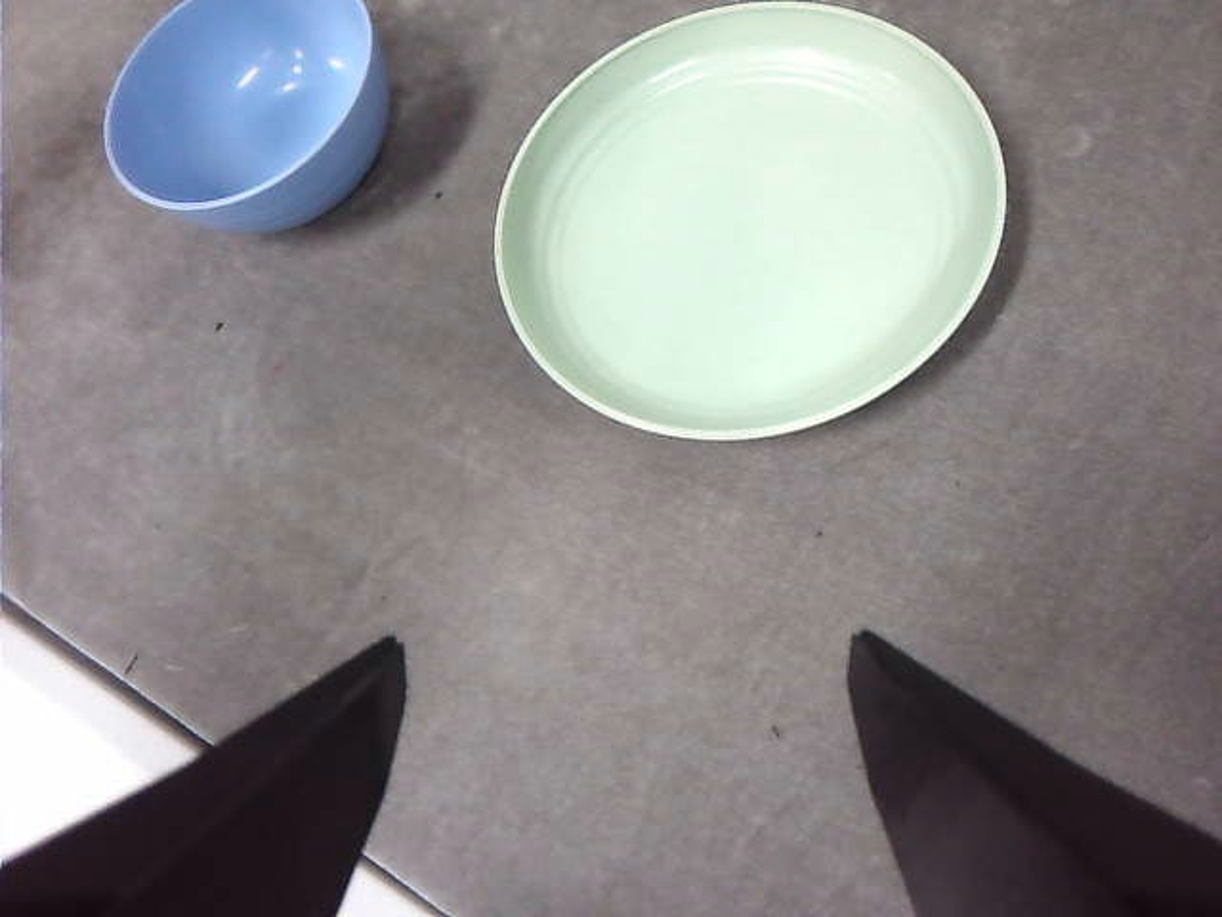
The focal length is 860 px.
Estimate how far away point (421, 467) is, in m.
0.362
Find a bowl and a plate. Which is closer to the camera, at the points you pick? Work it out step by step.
Bowl: pixel (251, 107), depth: about 44.9 cm
Plate: pixel (749, 214), depth: about 36.5 cm
Compare the depths: 36.5 < 44.9
Closer: plate
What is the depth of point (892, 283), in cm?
33.9
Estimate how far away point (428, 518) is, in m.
0.353
